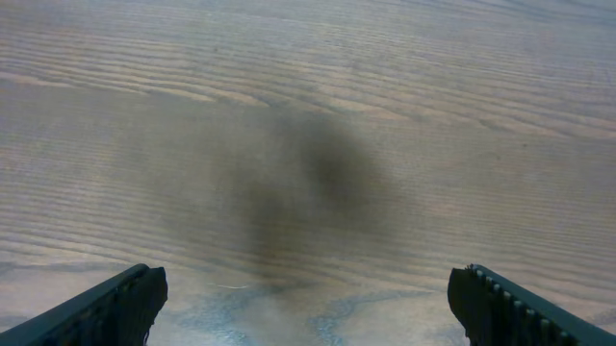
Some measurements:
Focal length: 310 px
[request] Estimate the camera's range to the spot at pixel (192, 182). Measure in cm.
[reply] 30.9 cm
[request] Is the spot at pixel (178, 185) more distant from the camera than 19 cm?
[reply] Yes
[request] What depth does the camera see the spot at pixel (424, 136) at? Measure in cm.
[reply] 34.4 cm
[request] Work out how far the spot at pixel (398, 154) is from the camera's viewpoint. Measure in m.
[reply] 0.334 m
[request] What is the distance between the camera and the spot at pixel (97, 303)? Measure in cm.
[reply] 6.7 cm
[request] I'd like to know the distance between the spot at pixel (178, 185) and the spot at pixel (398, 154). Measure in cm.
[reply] 22.8 cm
